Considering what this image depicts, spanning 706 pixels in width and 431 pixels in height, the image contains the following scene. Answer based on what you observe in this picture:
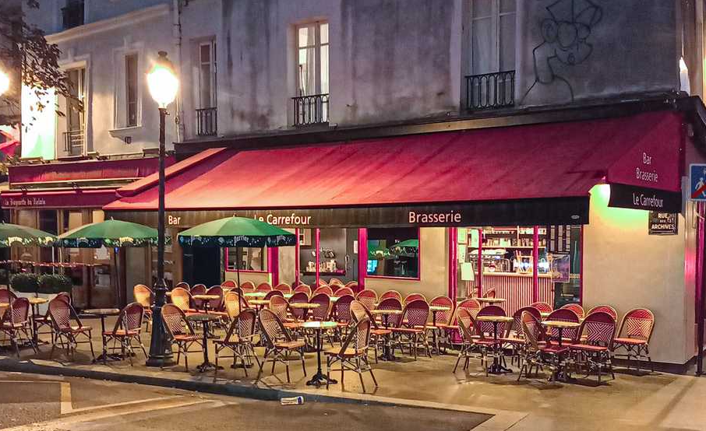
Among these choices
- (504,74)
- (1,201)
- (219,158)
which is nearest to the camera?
(504,74)

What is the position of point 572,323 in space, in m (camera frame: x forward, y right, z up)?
(11.89, 3.49, -1.72)

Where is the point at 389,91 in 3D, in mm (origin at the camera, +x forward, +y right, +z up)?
(15490, 751, 2579)

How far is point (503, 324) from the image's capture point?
13.4 metres

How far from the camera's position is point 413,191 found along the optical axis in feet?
41.4

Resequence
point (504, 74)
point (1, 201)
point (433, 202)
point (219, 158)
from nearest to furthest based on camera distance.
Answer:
point (433, 202) → point (504, 74) → point (219, 158) → point (1, 201)

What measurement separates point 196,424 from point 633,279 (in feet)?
25.0

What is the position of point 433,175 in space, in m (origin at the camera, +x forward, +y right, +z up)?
(13.09, 1.41, 0.70)

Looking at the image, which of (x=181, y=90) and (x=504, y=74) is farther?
(x=181, y=90)

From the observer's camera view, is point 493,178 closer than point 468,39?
Yes

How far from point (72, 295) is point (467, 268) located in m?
11.4

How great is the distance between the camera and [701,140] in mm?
13776

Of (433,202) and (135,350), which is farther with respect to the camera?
(135,350)

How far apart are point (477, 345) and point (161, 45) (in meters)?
11.6

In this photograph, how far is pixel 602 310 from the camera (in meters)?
12.2

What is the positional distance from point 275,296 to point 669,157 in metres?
7.31

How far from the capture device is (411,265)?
1541 cm

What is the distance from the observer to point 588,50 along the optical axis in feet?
42.8

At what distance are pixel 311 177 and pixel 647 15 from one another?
6616 millimetres

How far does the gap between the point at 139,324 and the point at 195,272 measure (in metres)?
6.86

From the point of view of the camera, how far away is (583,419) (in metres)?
8.96

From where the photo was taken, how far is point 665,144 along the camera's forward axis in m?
12.0

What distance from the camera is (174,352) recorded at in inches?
540
